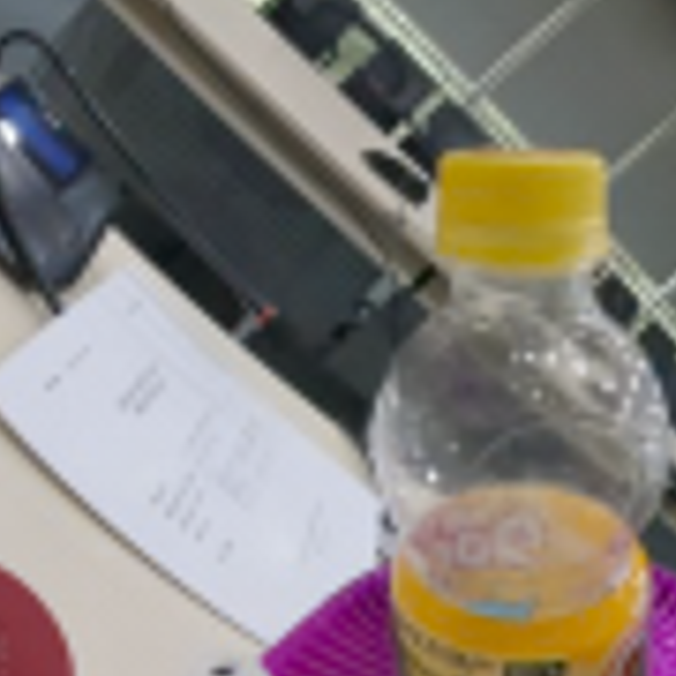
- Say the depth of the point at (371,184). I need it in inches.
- Estimated at 62.8 in.
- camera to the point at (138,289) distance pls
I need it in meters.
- It's roughly 0.512 m from the lens.
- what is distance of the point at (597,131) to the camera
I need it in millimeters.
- 5048 mm.
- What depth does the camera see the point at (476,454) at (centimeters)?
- The depth is 9.7 cm.
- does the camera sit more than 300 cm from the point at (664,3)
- Yes.
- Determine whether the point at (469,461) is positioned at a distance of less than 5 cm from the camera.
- No.
